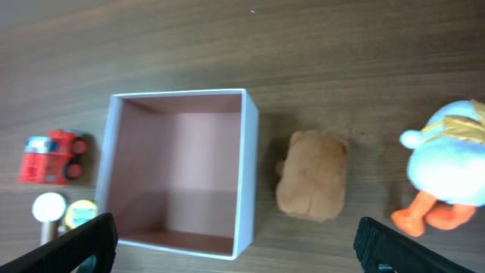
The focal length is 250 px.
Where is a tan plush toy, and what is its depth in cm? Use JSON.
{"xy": [311, 190], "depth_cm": 27.0}
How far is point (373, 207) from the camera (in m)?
0.319
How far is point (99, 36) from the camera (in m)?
0.499
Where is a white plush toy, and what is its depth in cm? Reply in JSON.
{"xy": [447, 159], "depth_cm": 25.1}
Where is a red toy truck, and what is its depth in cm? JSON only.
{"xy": [54, 151], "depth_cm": 40.1}
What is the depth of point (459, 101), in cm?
32.1
